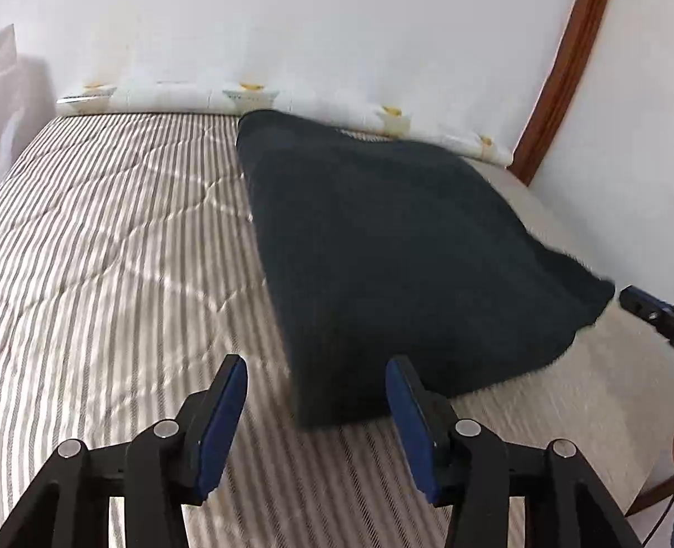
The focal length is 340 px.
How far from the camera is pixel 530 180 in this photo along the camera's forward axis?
2.489 ft

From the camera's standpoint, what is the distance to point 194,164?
337 millimetres

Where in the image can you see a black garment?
(400, 244)

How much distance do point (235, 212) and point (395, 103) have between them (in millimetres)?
421

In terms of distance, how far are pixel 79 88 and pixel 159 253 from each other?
37.2 centimetres

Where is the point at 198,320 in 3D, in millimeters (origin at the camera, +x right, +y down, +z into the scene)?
(-89, 31, 208)

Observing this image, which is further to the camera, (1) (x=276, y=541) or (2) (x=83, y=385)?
(2) (x=83, y=385)

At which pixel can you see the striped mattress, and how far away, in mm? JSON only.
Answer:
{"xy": [100, 278], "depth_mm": 203}

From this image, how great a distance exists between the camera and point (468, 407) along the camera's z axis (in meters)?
0.219

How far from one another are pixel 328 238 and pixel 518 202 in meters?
0.499

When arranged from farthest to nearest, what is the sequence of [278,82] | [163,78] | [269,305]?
[278,82]
[163,78]
[269,305]

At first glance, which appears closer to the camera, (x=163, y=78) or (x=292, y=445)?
(x=292, y=445)

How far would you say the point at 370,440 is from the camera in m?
0.185

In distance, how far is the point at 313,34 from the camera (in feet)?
1.446

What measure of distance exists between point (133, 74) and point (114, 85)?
0.035 meters

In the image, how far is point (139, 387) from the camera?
0.163m

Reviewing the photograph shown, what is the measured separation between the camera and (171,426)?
0.235ft

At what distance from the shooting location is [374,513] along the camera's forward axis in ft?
0.499

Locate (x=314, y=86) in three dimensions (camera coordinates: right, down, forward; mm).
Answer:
(-32, -305, 501)
